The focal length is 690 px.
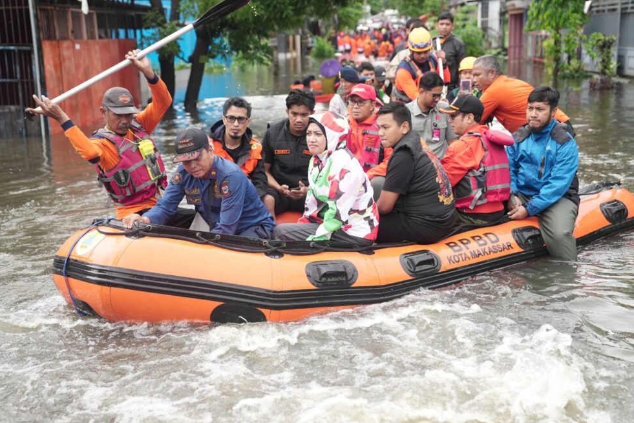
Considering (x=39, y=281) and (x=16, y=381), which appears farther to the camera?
(x=39, y=281)

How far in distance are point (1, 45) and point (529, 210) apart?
1098cm

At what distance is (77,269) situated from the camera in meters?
4.97

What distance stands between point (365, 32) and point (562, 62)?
28.4 metres

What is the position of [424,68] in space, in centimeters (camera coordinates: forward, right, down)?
(826, 129, -172)

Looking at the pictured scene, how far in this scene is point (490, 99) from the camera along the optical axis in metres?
6.83

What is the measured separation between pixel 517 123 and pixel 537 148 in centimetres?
79

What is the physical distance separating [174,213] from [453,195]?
91.7 inches

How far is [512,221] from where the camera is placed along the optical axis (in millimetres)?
6320

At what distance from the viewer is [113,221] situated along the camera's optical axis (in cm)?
531

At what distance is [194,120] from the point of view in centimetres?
1623

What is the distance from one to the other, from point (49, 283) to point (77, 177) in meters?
4.72

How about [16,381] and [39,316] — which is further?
[39,316]

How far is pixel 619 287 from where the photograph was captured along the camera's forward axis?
574 cm

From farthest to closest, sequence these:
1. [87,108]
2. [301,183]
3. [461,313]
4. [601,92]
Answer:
[601,92]
[87,108]
[301,183]
[461,313]

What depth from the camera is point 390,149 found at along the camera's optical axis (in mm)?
6438

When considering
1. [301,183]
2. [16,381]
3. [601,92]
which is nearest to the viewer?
[16,381]

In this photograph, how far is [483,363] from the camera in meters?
4.49

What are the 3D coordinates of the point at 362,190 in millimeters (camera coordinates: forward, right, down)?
(5229, 348, -162)

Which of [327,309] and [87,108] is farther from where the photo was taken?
[87,108]

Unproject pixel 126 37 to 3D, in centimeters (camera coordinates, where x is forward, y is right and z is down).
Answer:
(1858, -516, -470)

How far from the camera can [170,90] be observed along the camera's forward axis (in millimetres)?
18072

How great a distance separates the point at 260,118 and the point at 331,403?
1268 cm
